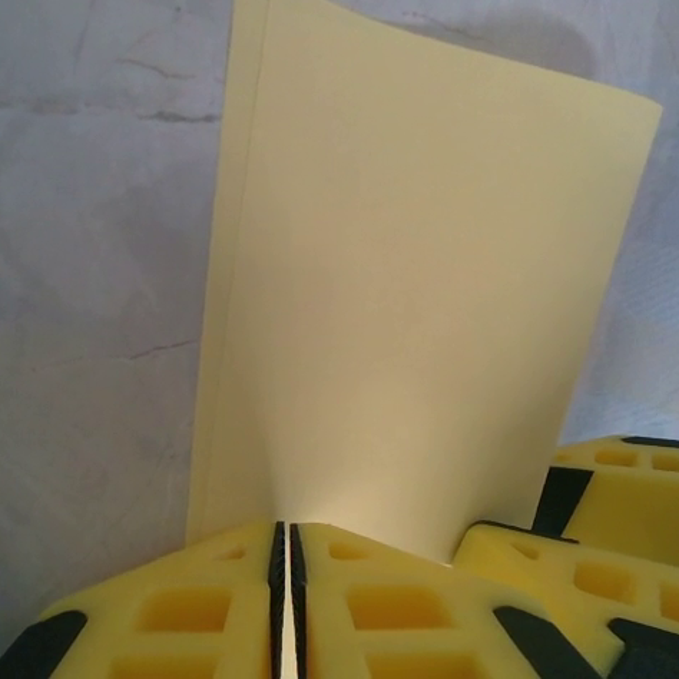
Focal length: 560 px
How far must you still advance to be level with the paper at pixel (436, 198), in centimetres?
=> About 2.5 centimetres along the axis.
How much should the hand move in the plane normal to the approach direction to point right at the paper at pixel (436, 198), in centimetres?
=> You'd move 2.5 centimetres to the right and 5.2 centimetres up.
